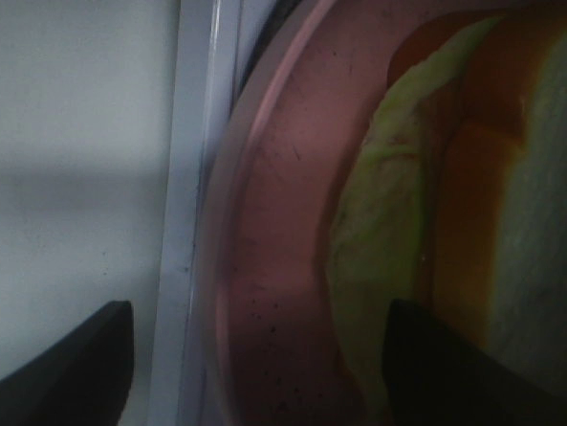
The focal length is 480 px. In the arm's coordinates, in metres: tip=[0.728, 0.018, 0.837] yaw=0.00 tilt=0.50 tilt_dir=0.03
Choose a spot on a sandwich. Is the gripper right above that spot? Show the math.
Sandwich: pixel (452, 190)
Spot straight below the gripper: (195, 268)
Gap right in the image ≈ 0.065 m
Gap up in the image ≈ 0.028 m
Image right, in the arm's axes = (cos(yaw), sin(yaw)) = (cos(0.00), sin(0.00)) = (1.000, 0.000)
Image up, in the arm's axes = (-sin(yaw), cos(yaw)) = (0.000, 1.000)
Move = gap right × image right + gap up × image up = 0.065 × (1.000, 0.000) + 0.028 × (0.000, 1.000) = (0.065, 0.028) m
New position = tip + move = (0.728, 0.018) + (0.065, 0.028) = (0.793, 0.046) m
Length of the move = √(0.065² + 0.028²) = 0.071 m
Lined up (within 0.02 m)? 0.071 ≥ 0.02, so no
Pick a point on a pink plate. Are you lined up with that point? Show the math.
Pink plate: pixel (281, 239)
Spot straight below the gripper: (195, 268)
Gap right in the image ≈ 0.022 m
Gap up in the image ≈ 0.011 m
Image right, in the arm's axes = (cos(yaw), sin(yaw)) = (cos(0.00), sin(0.00)) = (1.000, 0.000)
Image up, in the arm's axes = (-sin(yaw), cos(yaw)) = (0.000, 1.000)
Move = gap right × image right + gap up × image up = 0.022 × (1.000, 0.000) + 0.011 × (0.000, 1.000) = (0.022, 0.011) m
New position = tip + move = (0.728, 0.018) + (0.022, 0.011) = (0.750, 0.029) m
Length of the move = √(0.022² + 0.011²) = 0.025 m
Lined up (within 0.02 m)? 0.025 ≥ 0.02, so no
